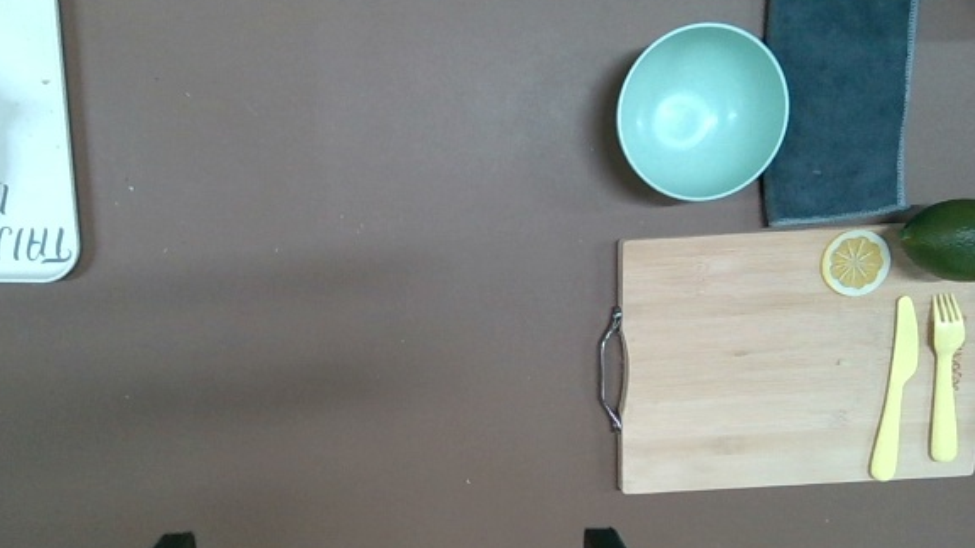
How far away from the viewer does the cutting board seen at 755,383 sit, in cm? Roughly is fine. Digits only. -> 58
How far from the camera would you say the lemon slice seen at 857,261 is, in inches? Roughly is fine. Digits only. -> 22
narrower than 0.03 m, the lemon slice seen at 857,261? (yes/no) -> no
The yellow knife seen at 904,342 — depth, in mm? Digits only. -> 573
